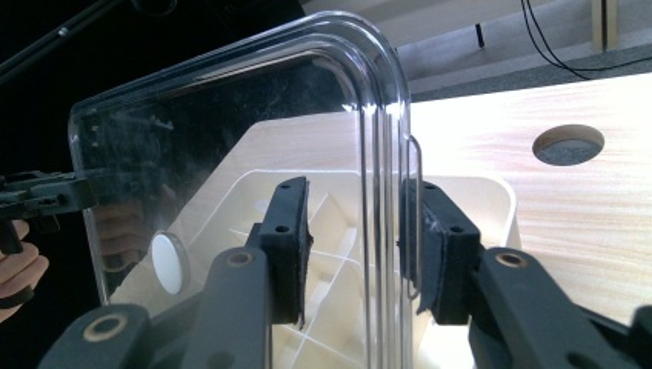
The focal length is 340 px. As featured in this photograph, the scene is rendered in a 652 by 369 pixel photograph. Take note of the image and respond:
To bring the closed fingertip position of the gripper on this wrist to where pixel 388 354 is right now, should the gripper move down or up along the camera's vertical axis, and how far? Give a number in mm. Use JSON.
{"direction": "down", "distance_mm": 42}

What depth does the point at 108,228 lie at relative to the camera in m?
0.284

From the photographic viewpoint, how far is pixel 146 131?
237 mm

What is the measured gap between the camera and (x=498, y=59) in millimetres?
1452

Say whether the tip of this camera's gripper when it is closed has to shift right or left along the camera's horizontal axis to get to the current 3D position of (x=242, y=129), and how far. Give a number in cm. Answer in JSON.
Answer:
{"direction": "left", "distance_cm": 5.4}

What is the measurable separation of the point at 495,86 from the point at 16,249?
4.937ft

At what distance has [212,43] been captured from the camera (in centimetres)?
142.4

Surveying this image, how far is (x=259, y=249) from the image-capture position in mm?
70

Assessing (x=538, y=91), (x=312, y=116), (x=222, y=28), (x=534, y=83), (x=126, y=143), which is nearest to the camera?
(x=312, y=116)

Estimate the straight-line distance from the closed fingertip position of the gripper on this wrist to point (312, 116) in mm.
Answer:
53

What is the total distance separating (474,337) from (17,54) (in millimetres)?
1401

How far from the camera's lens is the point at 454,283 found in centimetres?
7.4

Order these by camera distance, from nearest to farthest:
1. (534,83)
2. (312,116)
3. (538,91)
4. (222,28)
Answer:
(312,116) < (538,91) < (534,83) < (222,28)

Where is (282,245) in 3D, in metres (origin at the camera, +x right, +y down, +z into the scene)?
(-0.009, 0.013, 0.072)

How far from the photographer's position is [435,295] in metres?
0.077

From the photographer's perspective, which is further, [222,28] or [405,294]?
[222,28]

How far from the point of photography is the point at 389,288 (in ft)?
0.301

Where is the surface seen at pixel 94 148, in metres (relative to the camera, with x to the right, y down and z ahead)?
(-0.188, -0.029, 0.270)

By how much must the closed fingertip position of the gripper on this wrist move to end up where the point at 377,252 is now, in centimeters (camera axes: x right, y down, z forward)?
(0.5, 1.2, -2.0)

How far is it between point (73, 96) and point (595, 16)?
177.9 cm

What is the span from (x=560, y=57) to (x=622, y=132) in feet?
4.152

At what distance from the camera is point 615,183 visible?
24.1 cm

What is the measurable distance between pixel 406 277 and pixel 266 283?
0.142 feet

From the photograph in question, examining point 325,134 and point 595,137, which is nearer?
point 325,134

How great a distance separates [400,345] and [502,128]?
0.987ft

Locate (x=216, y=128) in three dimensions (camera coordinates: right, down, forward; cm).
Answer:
(-6.4, -3.3, 19.5)

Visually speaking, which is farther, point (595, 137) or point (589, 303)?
point (595, 137)
